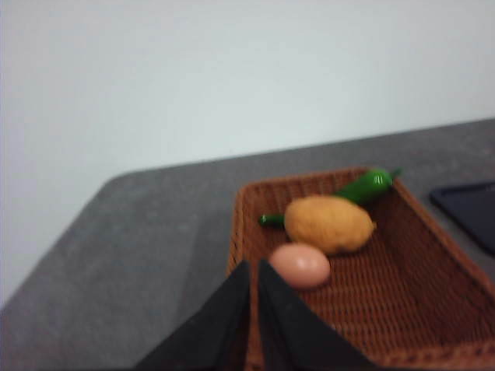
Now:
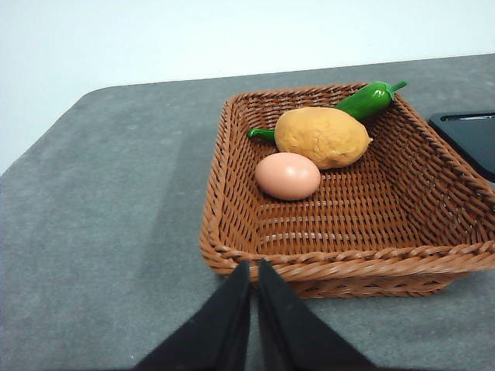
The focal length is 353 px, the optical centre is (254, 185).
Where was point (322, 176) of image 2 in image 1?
[332, 263]
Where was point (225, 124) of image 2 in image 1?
[237, 215]
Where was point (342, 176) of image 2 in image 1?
[351, 260]
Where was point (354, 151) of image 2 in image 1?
[360, 237]
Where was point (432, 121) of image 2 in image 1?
[433, 196]
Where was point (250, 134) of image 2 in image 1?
[261, 221]
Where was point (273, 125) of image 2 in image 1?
[282, 212]
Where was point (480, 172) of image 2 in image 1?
[483, 249]
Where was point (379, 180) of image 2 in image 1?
[387, 262]
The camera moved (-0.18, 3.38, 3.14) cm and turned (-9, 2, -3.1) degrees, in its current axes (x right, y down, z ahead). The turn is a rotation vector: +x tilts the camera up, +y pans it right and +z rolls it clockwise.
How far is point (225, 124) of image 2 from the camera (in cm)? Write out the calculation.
Match in image 1: (237, 215)
Lens distortion: small
Without the rotation = (237, 215) rotated by (9, -2, 3.1) degrees = (225, 158)
Disparity in y = 158 - 124 = 34 px
Pixels from centre = 158 - 185 = -27 px
Depth = (focal length * move down - pixels from centre * move ahead) / disparity = (353 * 3.38 - (-27) * 3.14) / 34 = (1193.14 - (-84.78)) / 34 = 1277.92 / 34 = 37.6 cm
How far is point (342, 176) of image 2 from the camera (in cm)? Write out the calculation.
Match in image 1: (351, 260)
Lens distortion: small
Without the rotation = (351, 260) rotated by (9, -2, 3.1) degrees = (333, 208)
Disparity in y = 208 - 176 = 32 px
Pixels from centre = 208 - 185 = 23 px
Depth = (focal length * move down - pixels from centre * move ahead) / disparity = (353 * 3.38 - 23 * 3.14) / 32 = (1193.14 - 72.22) / 32 = 1120.92 / 32 = 35.0 cm
